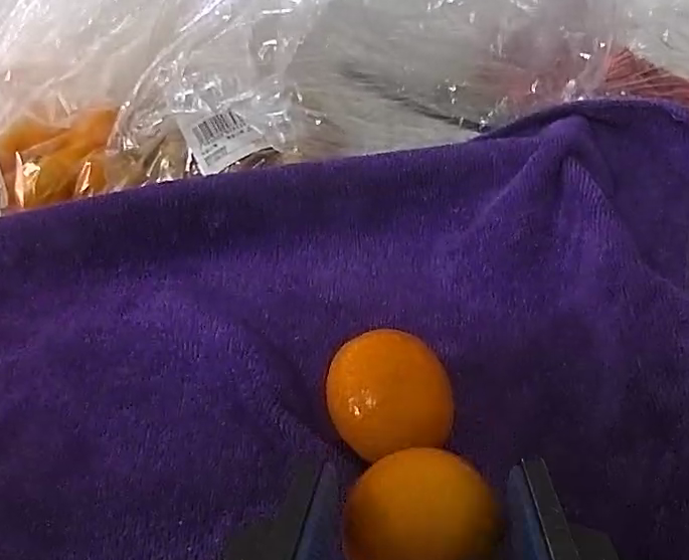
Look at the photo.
What's the depth of pixel (41, 511) in this frame?
A) 159mm B) 282mm C) 883mm D) 499mm
Answer: A)
Estimate how far from the lens pixel (202, 484) is.
A) 247mm B) 159mm
Answer: B)
Looking at this photo, what's the depth of pixel (104, 552)?
A) 147mm B) 295mm
Answer: A)
Does pixel (421, 282) appear deeper in the image than pixel (71, 18)?
A) Yes B) No
Answer: B)
